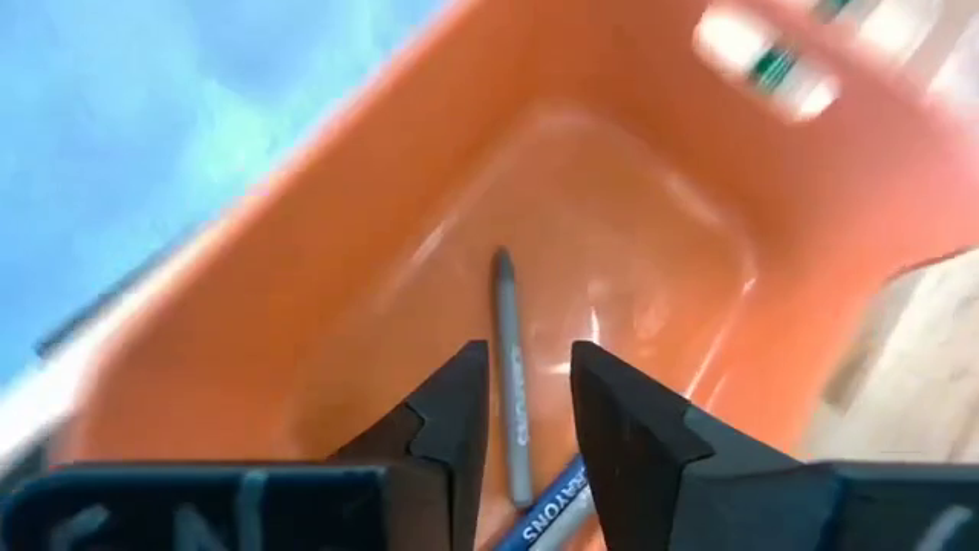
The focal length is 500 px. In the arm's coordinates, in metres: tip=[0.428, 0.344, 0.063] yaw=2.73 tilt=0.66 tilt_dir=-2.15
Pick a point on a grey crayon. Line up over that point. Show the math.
Grey crayon: pixel (510, 368)
Where the gripper would land: (500, 389)
Error right in the picture: about 0.003 m
Error up in the picture: about 0.007 m
Picture right, in the arm's axes = (cos(yaw), sin(yaw)) = (cos(2.73), sin(2.73)) = (-0.916, 0.400)
Picture up, in the arm's axes = (-sin(yaw), cos(yaw)) = (-0.400, -0.916)
Move = error right * picture right + error up * picture up = 0.003 * (-0.916, 0.400) + 0.007 * (-0.400, -0.916) = (-0.006, -0.005) m
Target = tip + move = (0.428, 0.344) + (-0.006, -0.005) = (0.422, 0.339) m
Distance to move = sqrt((-0.006)^2 + (-0.005)^2) = 0.008 m
Lined up already (within 0.02 m)? 0.008 < 0.02, so yes
